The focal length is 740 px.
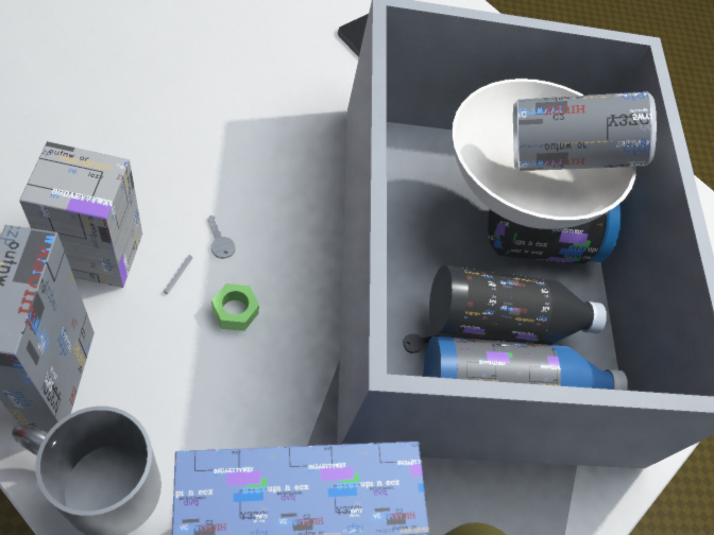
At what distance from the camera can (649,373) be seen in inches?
27.18

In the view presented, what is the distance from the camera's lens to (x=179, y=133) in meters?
0.811

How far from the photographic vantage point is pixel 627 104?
0.639 metres

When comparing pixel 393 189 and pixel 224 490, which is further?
pixel 393 189

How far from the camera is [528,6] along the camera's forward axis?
2.317m

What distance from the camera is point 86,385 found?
0.665 m

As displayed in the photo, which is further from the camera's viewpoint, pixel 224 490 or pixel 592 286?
pixel 592 286

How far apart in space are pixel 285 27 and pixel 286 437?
0.509 metres

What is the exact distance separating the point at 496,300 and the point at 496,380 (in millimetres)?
70

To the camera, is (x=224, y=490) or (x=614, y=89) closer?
(x=224, y=490)

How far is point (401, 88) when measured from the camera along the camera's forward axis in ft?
2.658

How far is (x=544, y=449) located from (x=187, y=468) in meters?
0.344

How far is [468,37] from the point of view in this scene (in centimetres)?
74.3

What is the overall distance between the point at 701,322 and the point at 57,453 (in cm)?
52.9

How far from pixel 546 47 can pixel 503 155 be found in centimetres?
12.0

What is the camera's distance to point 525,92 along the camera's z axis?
2.424ft

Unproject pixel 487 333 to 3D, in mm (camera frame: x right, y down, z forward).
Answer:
(118, 60, 670)

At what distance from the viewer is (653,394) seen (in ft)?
1.821

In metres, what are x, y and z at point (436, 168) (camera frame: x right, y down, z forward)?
(0.090, -0.113, 0.838)

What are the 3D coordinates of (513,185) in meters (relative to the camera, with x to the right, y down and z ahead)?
(0.155, -0.081, 0.729)

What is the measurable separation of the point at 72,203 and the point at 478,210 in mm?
421
